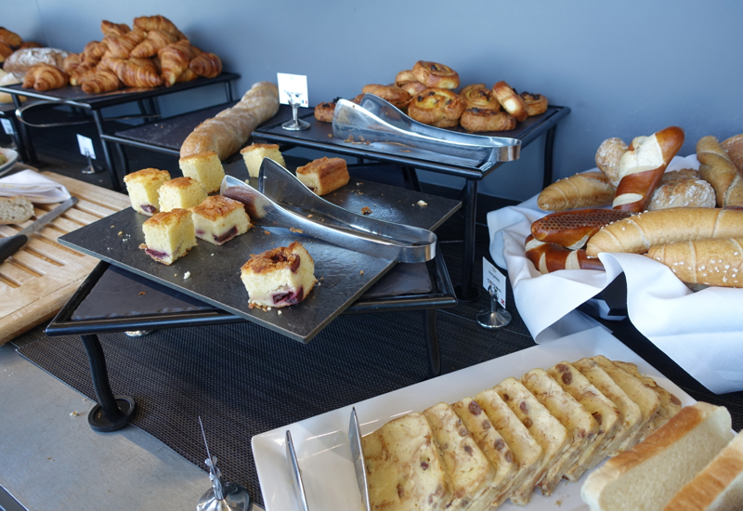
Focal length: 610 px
1. How far into the scene is the pretzel roll at (575, 226), counting from the camera? Round it.
Approx. 30 inches.
2. Depth to the stainless steel tongs at (326, 217), please. Round it.
Approx. 28 inches.
3. Measure the pastry tray at (229, 256) for me, longest side. Round it.
Approx. 16 inches.
4. The pastry tray at (229, 256) and the slice of bread at (539, 430): which one is nearer to the camera?
The slice of bread.
